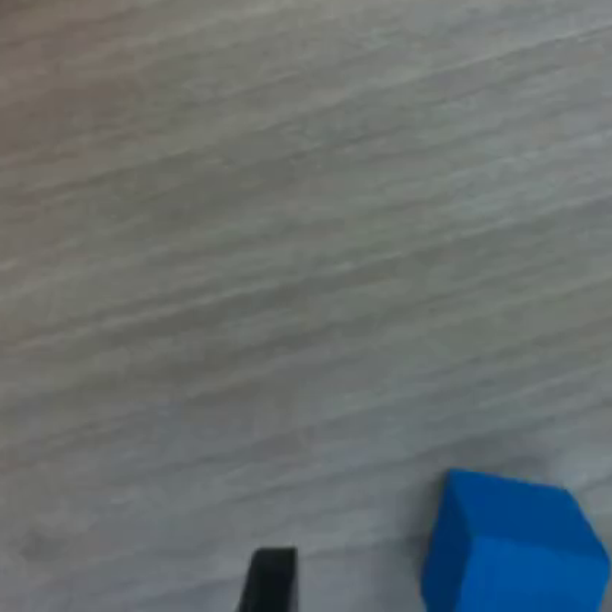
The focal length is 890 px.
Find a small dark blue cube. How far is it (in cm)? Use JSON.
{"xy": [517, 547], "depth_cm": 15.3}
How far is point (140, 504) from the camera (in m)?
0.172
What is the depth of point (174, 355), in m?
0.166
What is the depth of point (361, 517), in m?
0.177
